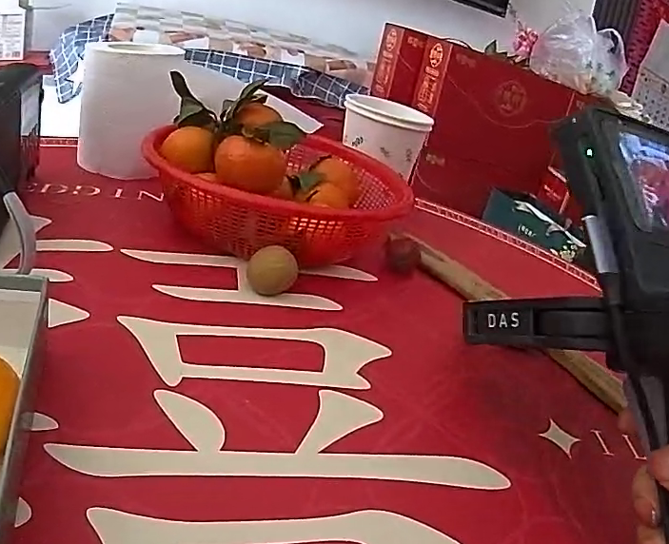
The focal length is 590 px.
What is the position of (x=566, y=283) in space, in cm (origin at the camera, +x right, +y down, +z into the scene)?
(20.2, 0.0, 48.2)

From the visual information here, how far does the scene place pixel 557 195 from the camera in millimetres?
1496

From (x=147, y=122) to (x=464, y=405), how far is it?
11.51 inches

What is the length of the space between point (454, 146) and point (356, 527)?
141.0 cm

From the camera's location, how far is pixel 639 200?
20.1 cm

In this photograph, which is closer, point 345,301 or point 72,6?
point 345,301

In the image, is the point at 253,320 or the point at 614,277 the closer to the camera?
the point at 614,277

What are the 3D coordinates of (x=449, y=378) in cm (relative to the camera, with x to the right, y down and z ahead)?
(6.0, 5.2, 29.3)

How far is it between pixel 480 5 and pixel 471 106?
26.02 inches

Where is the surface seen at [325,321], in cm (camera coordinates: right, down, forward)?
(-0.5, 2.6, 30.7)

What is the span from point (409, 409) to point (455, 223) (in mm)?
289

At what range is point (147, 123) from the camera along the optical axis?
405 millimetres

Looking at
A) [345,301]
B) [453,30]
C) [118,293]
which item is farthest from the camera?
[453,30]

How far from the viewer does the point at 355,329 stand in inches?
12.13

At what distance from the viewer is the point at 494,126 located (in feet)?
4.92

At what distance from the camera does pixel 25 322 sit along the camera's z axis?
21.5 centimetres

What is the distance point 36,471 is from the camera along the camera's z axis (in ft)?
0.56

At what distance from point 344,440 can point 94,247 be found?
0.606ft

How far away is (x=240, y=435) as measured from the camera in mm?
215

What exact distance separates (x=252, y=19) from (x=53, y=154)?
1.51 m

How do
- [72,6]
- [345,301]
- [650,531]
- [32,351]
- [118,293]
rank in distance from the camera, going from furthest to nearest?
1. [72,6]
2. [345,301]
3. [118,293]
4. [650,531]
5. [32,351]

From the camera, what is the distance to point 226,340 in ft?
0.88
